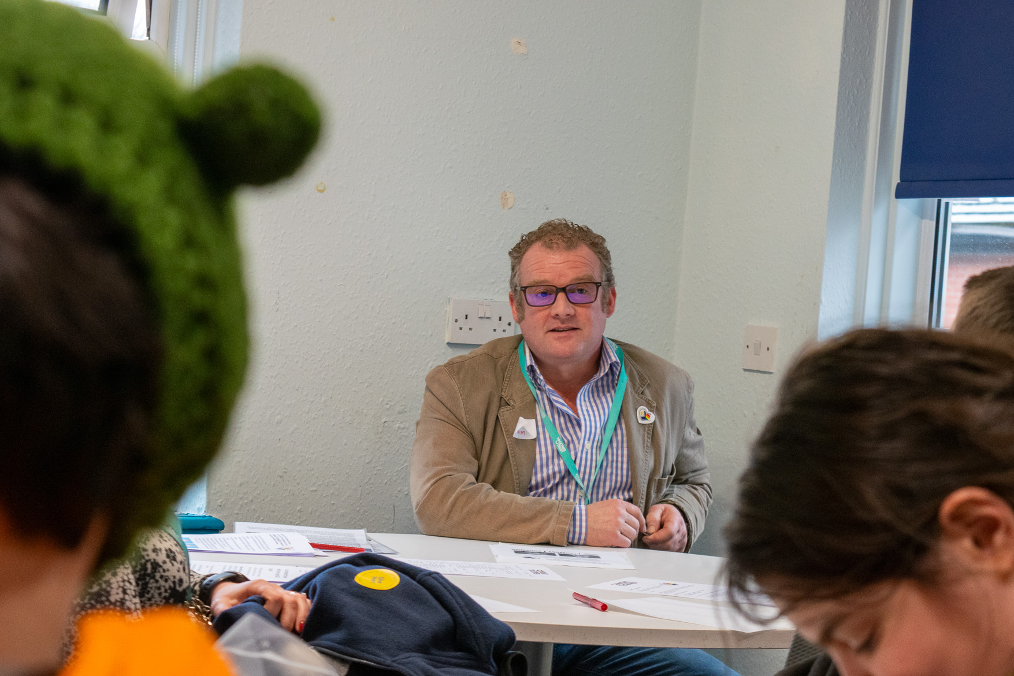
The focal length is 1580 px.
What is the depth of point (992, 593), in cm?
141.8
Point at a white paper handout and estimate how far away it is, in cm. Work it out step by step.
Pixel: (695, 614)
Opposite edges: (602, 600), (792, 628)
Span in pixels = √((792 − 602)² + (628 − 600)²) = 192 px
Actual span ≈ 26.4 cm
Depth = focal length × actual span / span in pixels = 1580 × 26.4 / 192 = 217.2 cm
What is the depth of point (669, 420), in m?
3.019
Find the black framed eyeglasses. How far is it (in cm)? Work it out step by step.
Pixel: (553, 293)
Opposite edges: (522, 294), (599, 291)
Span in pixels = √((599 − 522)² + (294 − 291)²) = 77 px
Actual span ≈ 14.4 cm
Depth = focal length × actual span / span in pixels = 1580 × 14.4 / 77 = 295.5 cm
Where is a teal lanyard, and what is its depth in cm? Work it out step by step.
Pixel: (555, 431)
Opposite edges: (523, 340), (591, 501)
Span in pixels = √((591 − 523)² + (501 − 340)²) = 175 px
Actual span ≈ 32.4 cm
Depth = focal length × actual span / span in pixels = 1580 × 32.4 / 175 = 292.5 cm
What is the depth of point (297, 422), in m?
3.087
